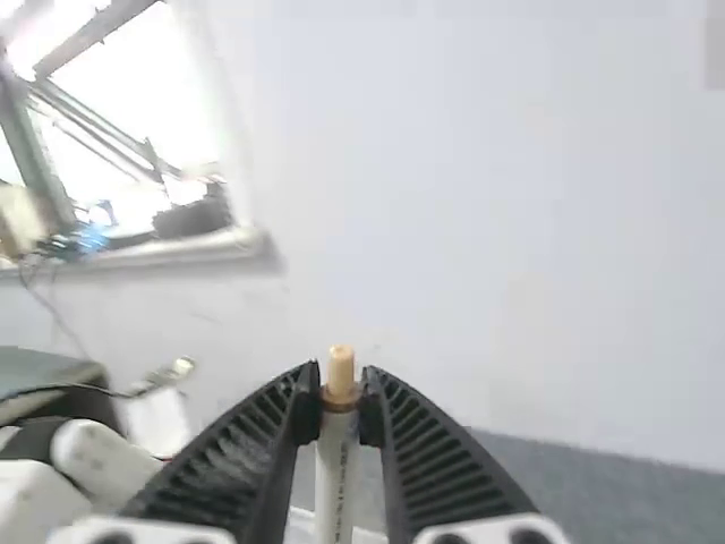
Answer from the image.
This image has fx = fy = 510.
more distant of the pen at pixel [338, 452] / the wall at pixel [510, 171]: The wall.
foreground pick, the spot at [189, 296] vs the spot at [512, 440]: The spot at [512, 440].
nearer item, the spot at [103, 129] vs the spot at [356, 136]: The spot at [356, 136].
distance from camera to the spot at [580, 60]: 43.0 cm.
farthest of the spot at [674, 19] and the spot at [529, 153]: The spot at [529, 153].
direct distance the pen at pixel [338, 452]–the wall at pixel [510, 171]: 42.5 cm.
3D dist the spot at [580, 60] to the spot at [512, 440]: 38.4 cm.
